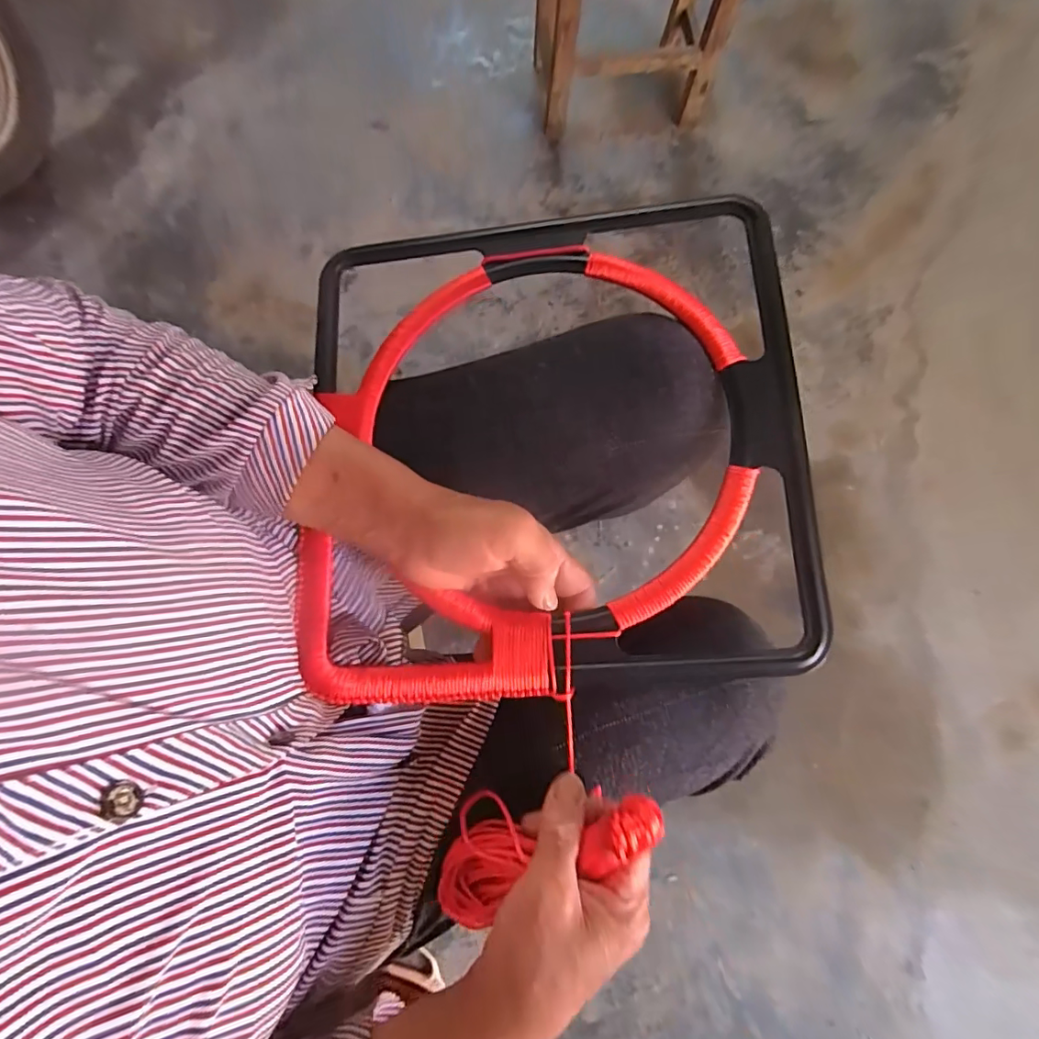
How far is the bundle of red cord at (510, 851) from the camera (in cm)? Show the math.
Opposite edges: (437, 900), (660, 808)
Actual size ≈ 13.7 cm
Apparent size = √((660 - 437)² + (900 - 808)²) = 241 px
Focal length ≈ 520 px
Distance = focal length × actual size / apparent size = 520 × 13.7 / 241 = 29.6 cm
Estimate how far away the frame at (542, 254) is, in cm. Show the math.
Opposite edges: (301, 537), (820, 534)
Actual size ≈ 34.6 cm
Apparent size = √((820 - 301)² + (537 - 534)²) = 519 px
Distance = focal length × actual size / apparent size = 520 × 34.6 / 519 = 34.7 cm
